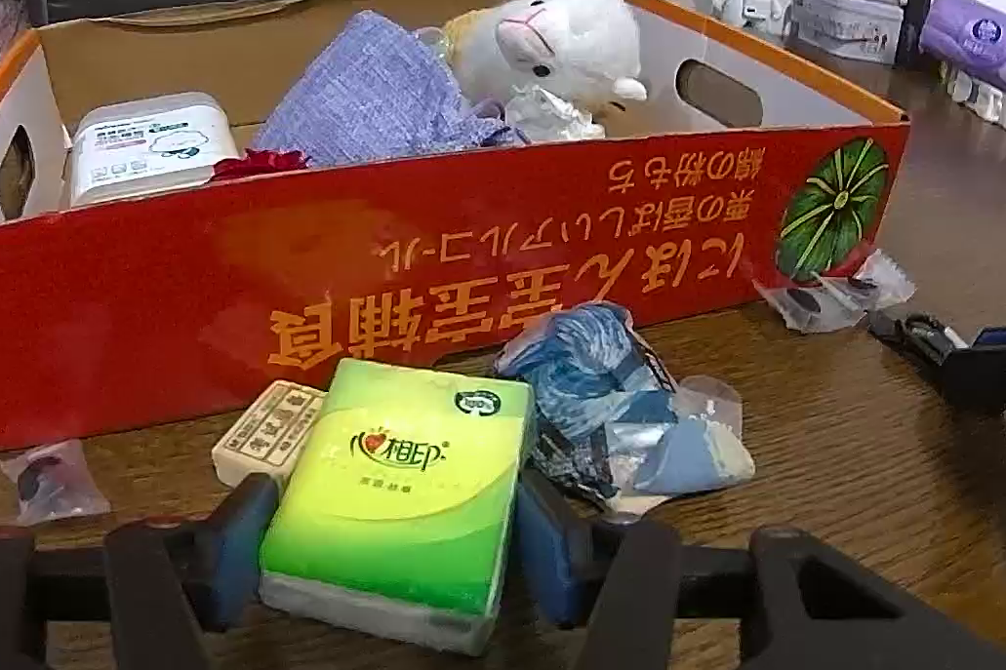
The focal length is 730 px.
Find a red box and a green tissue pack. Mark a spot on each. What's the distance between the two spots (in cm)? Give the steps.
Red box: at (146, 309), depth ~ 17.1 cm
Green tissue pack: at (385, 538), depth ~ 13.3 cm
Gap across the image ~ 7.3 cm
Depth gap = 17.1 - 13.3 = 3.8 cm
Distance = sqrt(gap across the image**2 + depth gap**2) = sqrt(7.3**2 + 3.8**2) = 8.2 cm
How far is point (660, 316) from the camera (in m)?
0.23
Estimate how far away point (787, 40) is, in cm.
65.6
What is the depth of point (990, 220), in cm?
32.0
